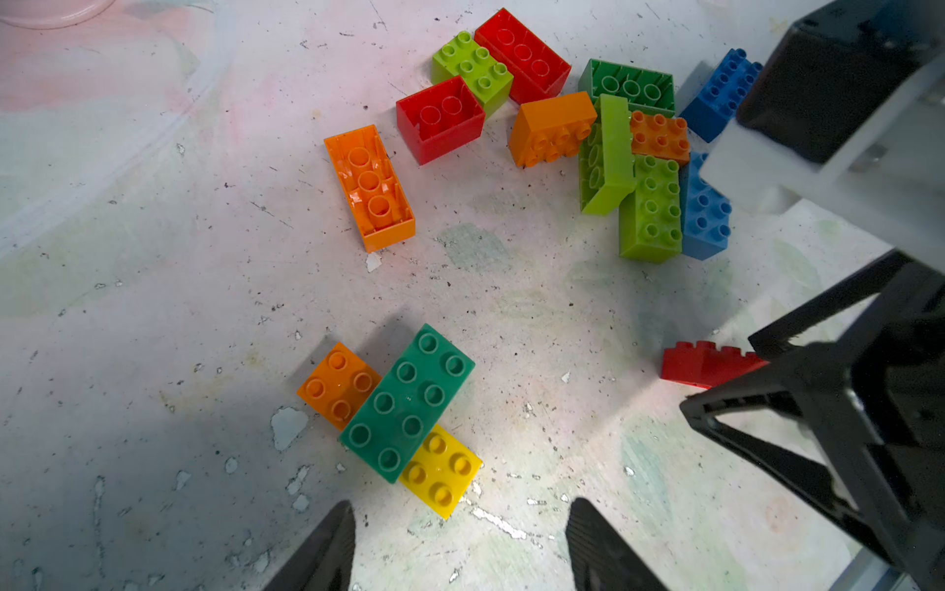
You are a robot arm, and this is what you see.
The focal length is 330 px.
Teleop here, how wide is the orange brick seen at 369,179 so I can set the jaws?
3.1 centimetres
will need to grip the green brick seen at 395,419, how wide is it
3.1 centimetres
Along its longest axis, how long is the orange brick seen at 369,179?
6.7 centimetres
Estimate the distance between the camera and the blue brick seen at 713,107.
24.2 centimetres
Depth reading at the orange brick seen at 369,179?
19.7 centimetres
